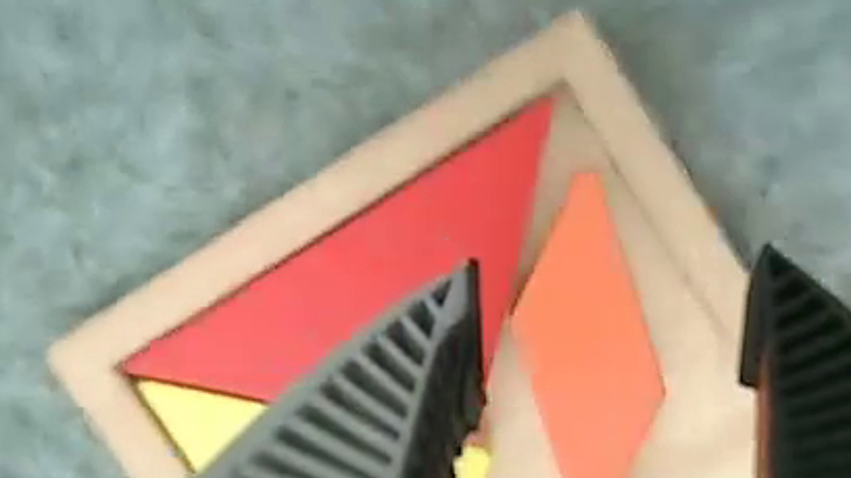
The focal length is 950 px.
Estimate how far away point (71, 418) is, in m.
0.173
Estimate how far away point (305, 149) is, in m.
0.169
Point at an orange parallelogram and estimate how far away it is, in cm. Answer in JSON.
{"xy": [591, 349], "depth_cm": 17.1}
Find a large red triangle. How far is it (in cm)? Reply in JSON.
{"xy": [366, 270], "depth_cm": 16.4}
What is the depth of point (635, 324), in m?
0.171
